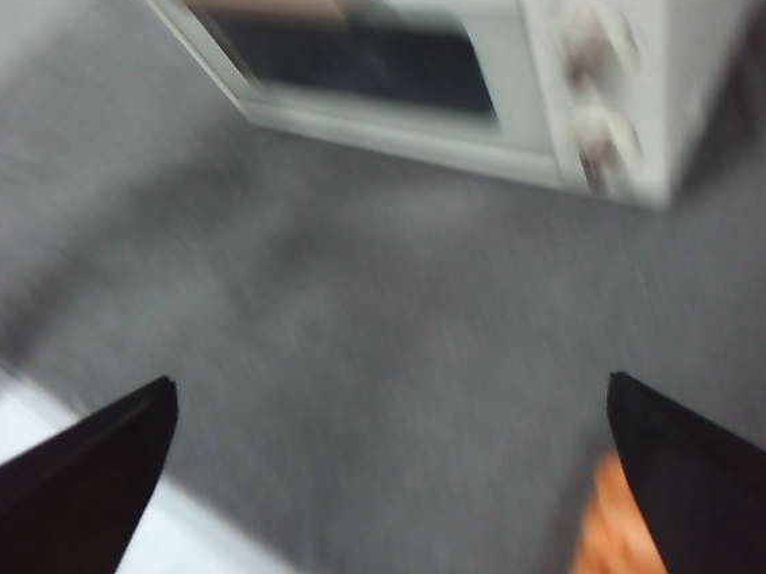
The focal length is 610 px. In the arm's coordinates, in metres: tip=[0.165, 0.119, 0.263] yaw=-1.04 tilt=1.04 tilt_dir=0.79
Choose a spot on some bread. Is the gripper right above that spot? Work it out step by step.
Bread: pixel (618, 534)
Spot straight below the gripper: (582, 568)
Gap right in the image ≈ 0.020 m
Gap up in the image ≈ 0.013 m
Image right, in the arm's axes = (cos(yaw), sin(yaw)) = (cos(-1.04), sin(-1.04)) = (0.506, -0.862)
Image up, in the arm's axes = (-sin(yaw), cos(yaw)) = (0.862, 0.506)
Move = gap right × image right + gap up × image up = 0.020 × (0.506, -0.862) + 0.013 × (0.862, 0.506) = (0.021, -0.011) m
New position = tip + move = (0.165, 0.119) + (0.021, -0.011) = (0.186, 0.108) m
Length of the move = √(0.021² + (-0.011)²) = 0.024 m
Lined up (within 0.02 m)? 0.024 ≥ 0.02, so no
